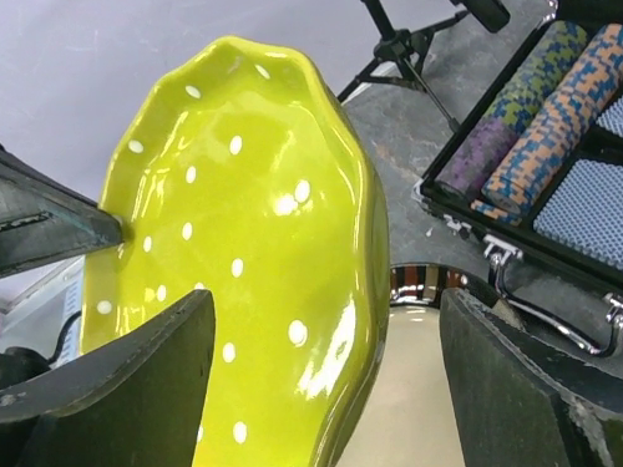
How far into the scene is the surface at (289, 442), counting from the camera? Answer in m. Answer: Looks like 0.176 m.
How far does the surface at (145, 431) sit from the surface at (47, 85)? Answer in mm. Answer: Looks like 622 mm.
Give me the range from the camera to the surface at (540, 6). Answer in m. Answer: Around 0.520 m.
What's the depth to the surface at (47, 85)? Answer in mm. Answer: The surface at (47, 85) sits about 618 mm away.
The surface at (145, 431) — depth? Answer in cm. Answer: 9.4 cm or so.
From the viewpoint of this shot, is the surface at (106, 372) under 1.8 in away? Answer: Nope
